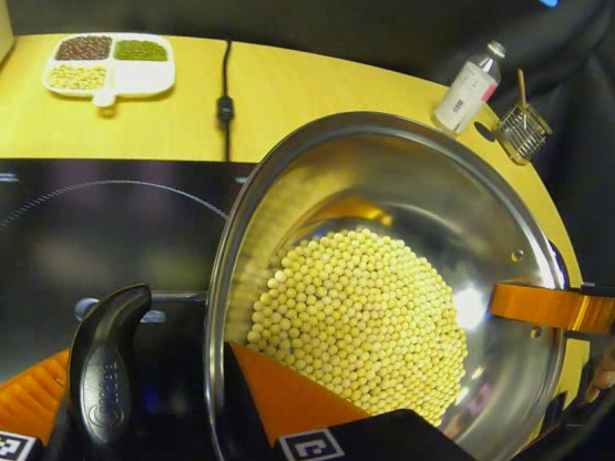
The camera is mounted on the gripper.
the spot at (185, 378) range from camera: 16.1 cm
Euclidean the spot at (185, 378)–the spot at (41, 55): 45.6 cm
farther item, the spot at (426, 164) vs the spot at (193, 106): the spot at (193, 106)
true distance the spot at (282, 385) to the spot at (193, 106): 33.1 cm
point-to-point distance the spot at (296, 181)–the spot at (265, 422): 12.8 cm
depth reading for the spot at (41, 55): 30.2 cm
